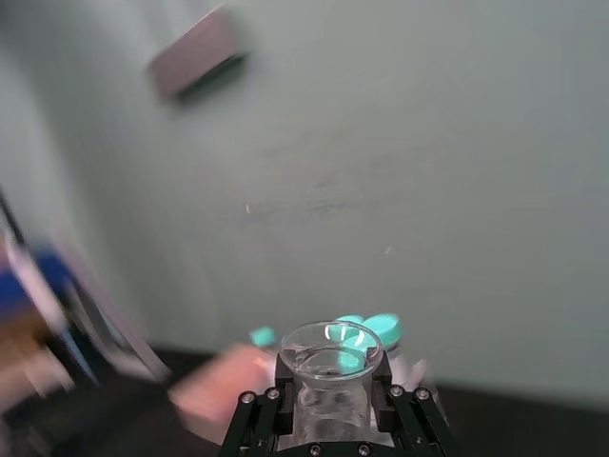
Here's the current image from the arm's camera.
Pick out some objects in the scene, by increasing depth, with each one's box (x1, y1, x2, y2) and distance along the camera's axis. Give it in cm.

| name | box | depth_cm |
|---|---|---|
| blue object | [328, 314, 363, 342] | 15.1 |
| bottle with teal cap | [362, 313, 409, 386] | 32.1 |
| blue object | [362, 313, 403, 348] | 32.3 |
| bottle with teal cap | [249, 326, 277, 387] | 37.6 |
| blue object | [249, 327, 276, 348] | 37.6 |
| pink box | [169, 345, 275, 445] | 42.3 |
| pink box | [148, 8, 238, 98] | 73.6 |

